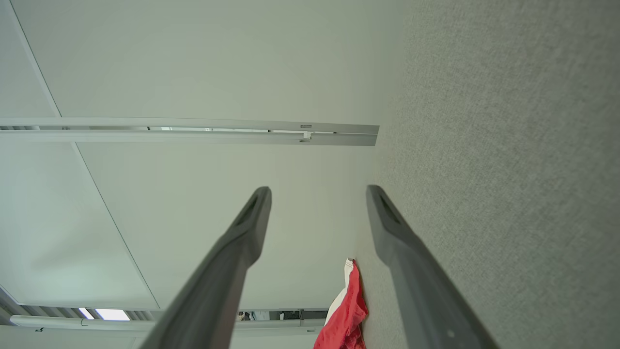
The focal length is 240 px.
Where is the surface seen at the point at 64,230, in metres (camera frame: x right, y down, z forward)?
(-1.045, 0.239, 0.975)

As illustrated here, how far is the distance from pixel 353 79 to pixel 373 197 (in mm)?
667

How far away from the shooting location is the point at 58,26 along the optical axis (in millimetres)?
604

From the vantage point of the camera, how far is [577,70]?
0.366 ft

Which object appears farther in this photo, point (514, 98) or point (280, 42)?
point (280, 42)

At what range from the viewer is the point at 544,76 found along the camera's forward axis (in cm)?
12.8

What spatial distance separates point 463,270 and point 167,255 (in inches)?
47.65

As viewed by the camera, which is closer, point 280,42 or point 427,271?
point 427,271

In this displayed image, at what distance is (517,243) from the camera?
0.147 metres

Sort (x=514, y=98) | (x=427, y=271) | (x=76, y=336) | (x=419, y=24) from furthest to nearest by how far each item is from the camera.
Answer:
1. (x=76, y=336)
2. (x=419, y=24)
3. (x=514, y=98)
4. (x=427, y=271)

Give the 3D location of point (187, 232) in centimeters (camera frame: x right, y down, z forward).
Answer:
(-52.0, 25.1, 100.7)

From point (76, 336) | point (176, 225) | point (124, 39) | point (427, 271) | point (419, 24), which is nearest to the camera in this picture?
point (427, 271)

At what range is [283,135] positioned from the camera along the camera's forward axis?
78.8 cm

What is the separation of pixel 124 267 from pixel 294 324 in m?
0.874

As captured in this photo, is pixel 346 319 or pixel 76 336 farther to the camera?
pixel 76 336

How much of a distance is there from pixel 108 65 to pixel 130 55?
0.078 meters

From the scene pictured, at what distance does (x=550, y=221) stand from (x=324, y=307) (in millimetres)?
1390

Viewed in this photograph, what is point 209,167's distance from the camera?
84.5 cm

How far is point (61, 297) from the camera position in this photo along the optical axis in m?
1.238

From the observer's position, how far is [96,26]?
610 mm

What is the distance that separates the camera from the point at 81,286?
118.1 centimetres

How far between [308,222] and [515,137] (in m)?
0.882

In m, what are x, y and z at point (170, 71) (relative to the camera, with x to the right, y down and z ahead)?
(-0.400, -0.293, 0.674)
